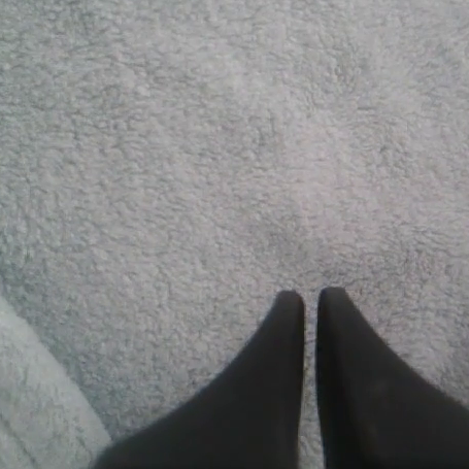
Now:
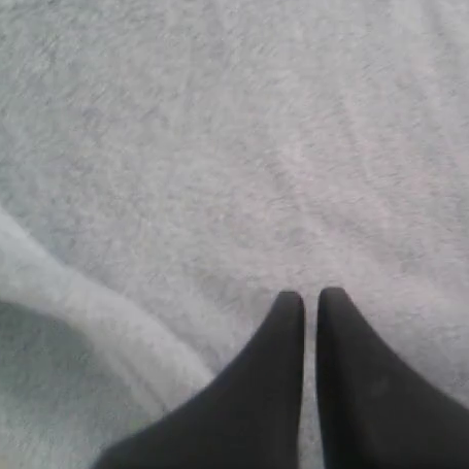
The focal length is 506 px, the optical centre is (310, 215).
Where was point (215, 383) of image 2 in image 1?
on the gripper
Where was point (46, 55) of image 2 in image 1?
out of view
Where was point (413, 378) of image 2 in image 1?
on the gripper
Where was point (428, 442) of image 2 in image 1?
on the gripper
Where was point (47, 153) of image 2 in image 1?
out of view
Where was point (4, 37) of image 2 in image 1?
out of view
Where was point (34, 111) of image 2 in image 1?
out of view
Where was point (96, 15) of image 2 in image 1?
out of view
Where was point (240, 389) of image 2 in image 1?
on the gripper
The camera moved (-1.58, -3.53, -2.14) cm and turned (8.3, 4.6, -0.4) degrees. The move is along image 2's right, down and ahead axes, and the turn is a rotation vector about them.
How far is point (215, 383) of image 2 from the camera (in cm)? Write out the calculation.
Same point in image 1: it moves with the camera, so can't triangulate
Depth by eye ≈ 7.6 cm
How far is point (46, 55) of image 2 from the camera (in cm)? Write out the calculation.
Same point in image 1: out of view, so can't triangulate
Depth by eye ≈ 17.0 cm
